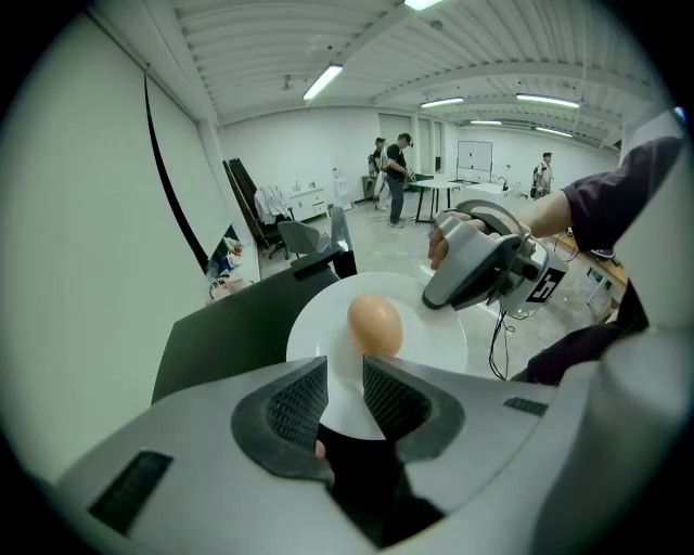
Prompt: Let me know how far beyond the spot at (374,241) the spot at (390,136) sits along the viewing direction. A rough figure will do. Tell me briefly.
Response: The gap is 1.3 metres.

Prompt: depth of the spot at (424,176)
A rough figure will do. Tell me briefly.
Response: It's about 4.4 metres away.

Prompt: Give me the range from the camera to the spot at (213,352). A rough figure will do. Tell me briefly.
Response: I'd estimate 0.2 metres.

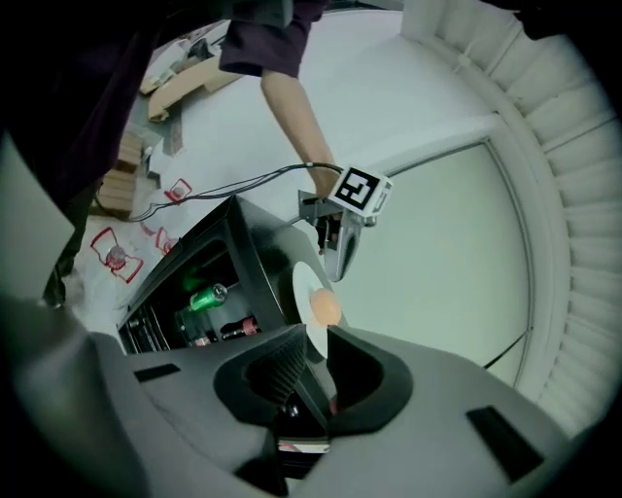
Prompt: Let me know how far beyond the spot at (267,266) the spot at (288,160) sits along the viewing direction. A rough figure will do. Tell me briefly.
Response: The gap is 0.5 metres.

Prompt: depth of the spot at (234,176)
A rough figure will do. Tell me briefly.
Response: It's about 0.7 metres away.

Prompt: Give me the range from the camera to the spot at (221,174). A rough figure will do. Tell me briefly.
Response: I'd estimate 0.7 metres.

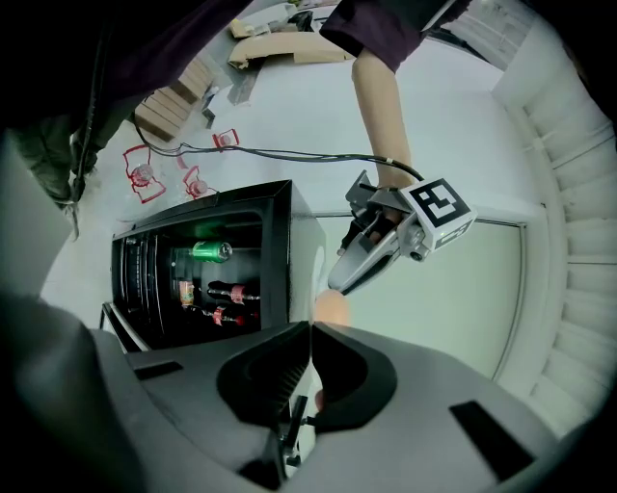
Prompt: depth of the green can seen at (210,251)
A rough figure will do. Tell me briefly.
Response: It's about 0.3 metres away.

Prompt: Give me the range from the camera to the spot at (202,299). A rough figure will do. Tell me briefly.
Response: I'd estimate 0.5 metres.

